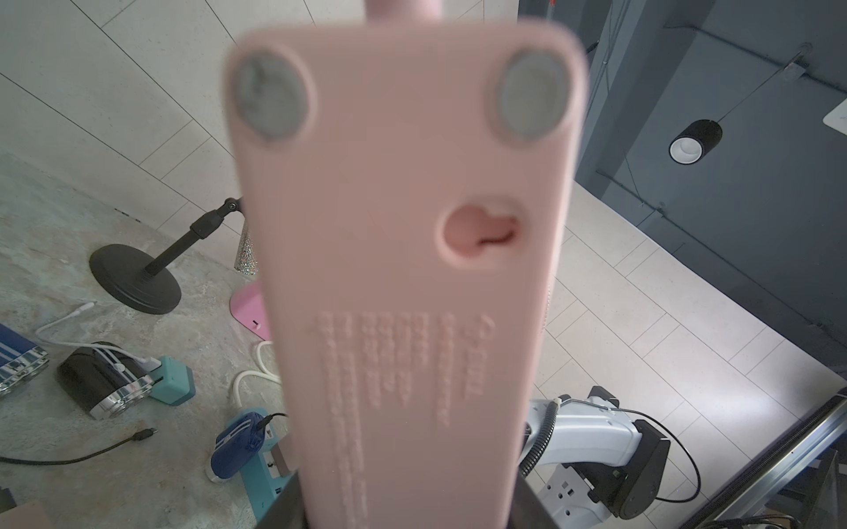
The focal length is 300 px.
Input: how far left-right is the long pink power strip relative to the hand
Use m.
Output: Left by 0.002 meters.
